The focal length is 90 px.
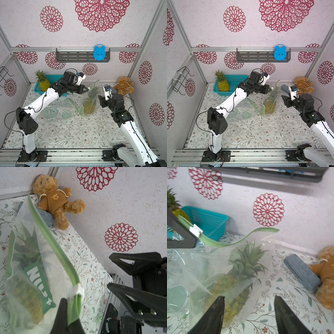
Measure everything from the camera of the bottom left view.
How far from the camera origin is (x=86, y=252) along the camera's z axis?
57.9 cm

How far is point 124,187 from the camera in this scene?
454mm

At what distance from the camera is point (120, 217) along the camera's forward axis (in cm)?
52.5

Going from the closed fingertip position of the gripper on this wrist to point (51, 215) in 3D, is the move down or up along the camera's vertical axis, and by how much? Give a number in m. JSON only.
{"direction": "up", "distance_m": 0.221}

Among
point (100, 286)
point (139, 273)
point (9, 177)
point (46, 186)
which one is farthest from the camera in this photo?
point (100, 286)

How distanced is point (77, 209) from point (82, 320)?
1.547 feet

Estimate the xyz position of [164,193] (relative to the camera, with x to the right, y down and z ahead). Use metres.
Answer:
(0.308, -0.205, 0.414)

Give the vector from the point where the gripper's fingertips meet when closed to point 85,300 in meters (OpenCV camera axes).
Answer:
(0.021, 0.171, 0.354)

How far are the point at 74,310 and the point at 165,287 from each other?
6.31 inches

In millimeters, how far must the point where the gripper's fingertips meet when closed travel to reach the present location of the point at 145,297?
114

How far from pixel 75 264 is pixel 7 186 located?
47.4 cm

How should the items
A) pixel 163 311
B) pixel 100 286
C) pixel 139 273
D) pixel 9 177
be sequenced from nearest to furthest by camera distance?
1. pixel 163 311
2. pixel 139 273
3. pixel 9 177
4. pixel 100 286

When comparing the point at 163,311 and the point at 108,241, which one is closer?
the point at 163,311

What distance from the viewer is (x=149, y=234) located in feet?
1.676

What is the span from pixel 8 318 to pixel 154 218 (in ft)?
2.163

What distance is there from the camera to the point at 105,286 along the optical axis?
58.1 centimetres

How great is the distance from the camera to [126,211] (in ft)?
1.649

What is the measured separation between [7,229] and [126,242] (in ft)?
1.959

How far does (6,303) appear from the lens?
248 mm

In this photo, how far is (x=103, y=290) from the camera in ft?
1.838

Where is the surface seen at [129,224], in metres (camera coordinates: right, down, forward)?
(0.233, -0.125, 0.527)

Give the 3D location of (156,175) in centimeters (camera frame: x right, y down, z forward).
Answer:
(26.9, -26.4, 39.5)

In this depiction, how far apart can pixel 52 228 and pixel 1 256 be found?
0.254 metres

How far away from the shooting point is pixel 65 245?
19.16 inches

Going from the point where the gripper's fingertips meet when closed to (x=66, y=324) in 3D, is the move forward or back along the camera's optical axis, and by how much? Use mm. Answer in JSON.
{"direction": "back", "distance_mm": 29}

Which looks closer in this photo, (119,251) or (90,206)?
(90,206)

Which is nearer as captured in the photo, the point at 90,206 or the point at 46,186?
the point at 46,186
